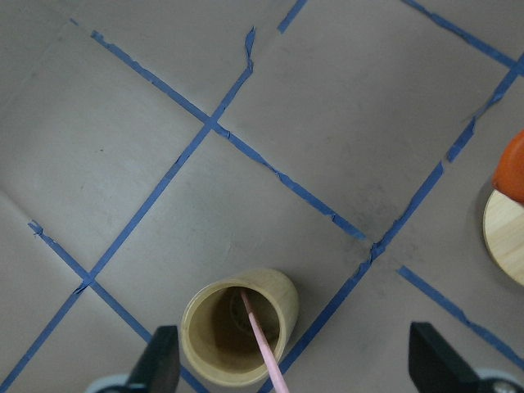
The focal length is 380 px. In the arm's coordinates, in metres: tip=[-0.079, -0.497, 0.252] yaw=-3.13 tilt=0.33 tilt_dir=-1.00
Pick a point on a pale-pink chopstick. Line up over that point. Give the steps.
Pale-pink chopstick: at (266, 351)
Going straight down, the gripper lands at: (319, 294)
Offset right in the image ≈ -0.036 m
Offset up in the image ≈ -0.036 m
Image right, in the arm's axes = (cos(yaw), sin(yaw)) = (cos(-3.13), sin(-3.13)) = (-1.000, -0.012)
Image up, in the arm's axes = (-sin(yaw), cos(yaw)) = (0.012, -1.000)
Move = offset right · image right + offset up · image up = -0.036 · (-1.000, -0.012) + (-0.036) · (0.012, -1.000) = (0.036, 0.036) m
New position = tip + move = (-0.079, -0.497) + (0.036, 0.036) = (-0.043, -0.461) m
Length of the move = √(0.036² + 0.036²) = 0.051 m
Lined up before moving (within 0.02 m)? 0.051 ≥ 0.02, so no
